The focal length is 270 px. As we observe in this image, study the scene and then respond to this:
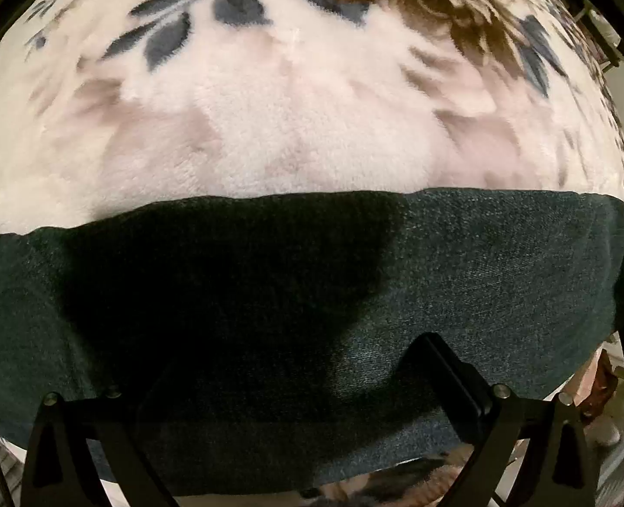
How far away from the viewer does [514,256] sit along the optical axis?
9.8 centimetres

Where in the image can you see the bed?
(287, 144)

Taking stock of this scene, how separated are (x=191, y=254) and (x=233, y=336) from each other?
0.033m

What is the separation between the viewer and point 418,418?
0.338ft

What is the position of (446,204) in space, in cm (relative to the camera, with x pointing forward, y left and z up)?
(9.2, -5.2, 1.9)

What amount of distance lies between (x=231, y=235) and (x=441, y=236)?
0.250ft

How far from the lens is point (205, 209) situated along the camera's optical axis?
83mm

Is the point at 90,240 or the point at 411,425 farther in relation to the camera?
the point at 411,425

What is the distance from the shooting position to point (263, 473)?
0.097 meters

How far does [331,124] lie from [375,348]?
8.6cm

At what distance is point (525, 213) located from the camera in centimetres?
9.6

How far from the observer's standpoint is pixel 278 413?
95mm

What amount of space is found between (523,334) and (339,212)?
0.120 meters

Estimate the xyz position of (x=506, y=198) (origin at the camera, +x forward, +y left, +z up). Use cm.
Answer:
(9.4, -8.7, 2.5)

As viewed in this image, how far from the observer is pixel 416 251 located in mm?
93

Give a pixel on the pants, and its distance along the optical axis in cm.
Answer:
(456,274), 9.6 cm

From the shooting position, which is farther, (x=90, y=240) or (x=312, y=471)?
(x=312, y=471)

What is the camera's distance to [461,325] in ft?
0.327
